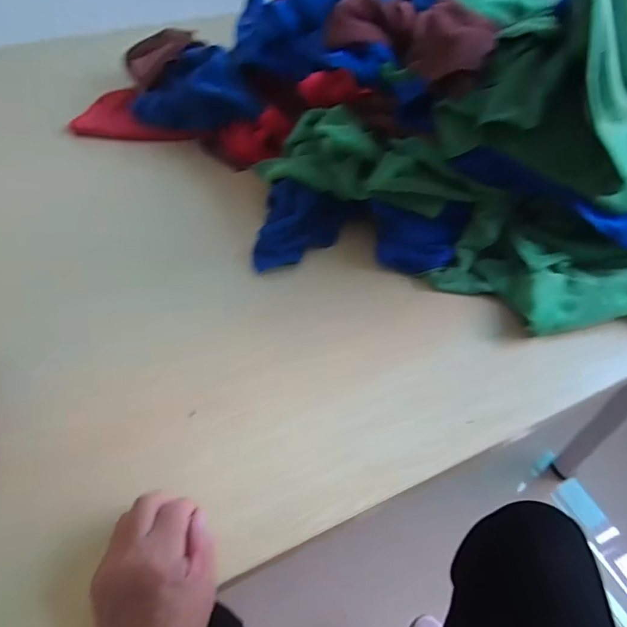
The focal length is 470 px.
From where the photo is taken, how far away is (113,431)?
638mm

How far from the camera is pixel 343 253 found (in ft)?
2.050

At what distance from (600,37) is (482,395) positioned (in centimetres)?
32.4

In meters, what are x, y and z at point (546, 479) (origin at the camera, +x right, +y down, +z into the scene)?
(0.624, 0.444, 1.236)

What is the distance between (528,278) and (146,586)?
0.488 metres

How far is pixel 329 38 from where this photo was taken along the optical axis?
0.645 meters

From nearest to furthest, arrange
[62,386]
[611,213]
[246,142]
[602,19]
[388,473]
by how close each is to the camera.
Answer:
[602,19], [388,473], [611,213], [62,386], [246,142]

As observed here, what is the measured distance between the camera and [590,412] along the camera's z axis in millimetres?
1082

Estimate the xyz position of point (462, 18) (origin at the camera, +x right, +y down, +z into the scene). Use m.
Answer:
(0.169, -0.334, 0.545)

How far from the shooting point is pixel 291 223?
61.7 centimetres

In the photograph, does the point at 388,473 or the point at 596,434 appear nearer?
the point at 388,473

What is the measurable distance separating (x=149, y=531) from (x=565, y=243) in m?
0.544

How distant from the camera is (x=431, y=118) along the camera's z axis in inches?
22.64

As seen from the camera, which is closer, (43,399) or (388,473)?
(388,473)

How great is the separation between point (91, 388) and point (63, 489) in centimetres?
13.0

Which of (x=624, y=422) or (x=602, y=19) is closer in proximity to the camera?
(x=602, y=19)

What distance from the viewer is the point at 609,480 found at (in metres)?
1.101

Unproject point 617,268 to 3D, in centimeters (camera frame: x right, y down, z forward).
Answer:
(36.3, -5.4, 56.1)

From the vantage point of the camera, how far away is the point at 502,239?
0.559 meters

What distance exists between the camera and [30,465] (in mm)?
563

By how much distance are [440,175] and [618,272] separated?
9.46 inches

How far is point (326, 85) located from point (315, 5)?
15.0cm

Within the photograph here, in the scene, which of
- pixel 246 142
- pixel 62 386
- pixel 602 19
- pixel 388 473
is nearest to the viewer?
pixel 602 19
